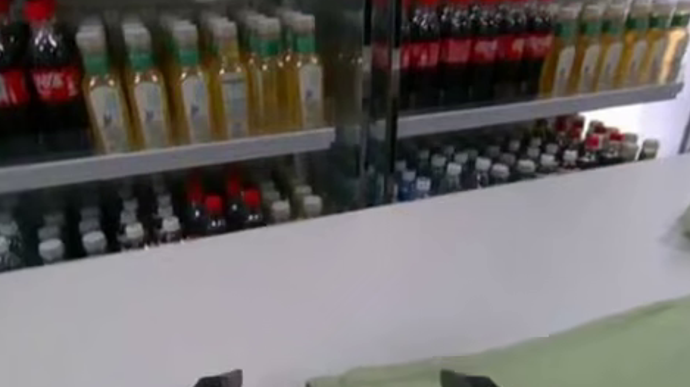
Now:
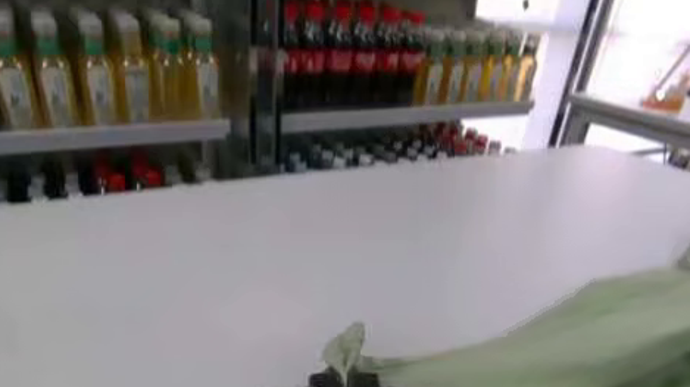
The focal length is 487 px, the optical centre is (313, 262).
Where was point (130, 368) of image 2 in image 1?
out of view
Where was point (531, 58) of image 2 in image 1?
[682, 29]
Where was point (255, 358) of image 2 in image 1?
out of view
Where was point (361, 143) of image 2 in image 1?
[471, 145]
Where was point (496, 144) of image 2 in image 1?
[631, 137]
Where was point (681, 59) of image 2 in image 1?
out of view
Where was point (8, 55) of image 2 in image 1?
[100, 72]
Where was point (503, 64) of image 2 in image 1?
[647, 39]
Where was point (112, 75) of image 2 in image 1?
[208, 86]
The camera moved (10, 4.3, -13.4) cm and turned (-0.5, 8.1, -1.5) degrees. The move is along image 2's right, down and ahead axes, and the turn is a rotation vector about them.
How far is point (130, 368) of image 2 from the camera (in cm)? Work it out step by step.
In image 1: out of view, so can't triangulate
Estimated depth ≈ 31.1 cm
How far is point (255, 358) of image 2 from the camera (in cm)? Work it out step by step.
In image 1: out of view, so can't triangulate
Estimated depth ≈ 32.8 cm
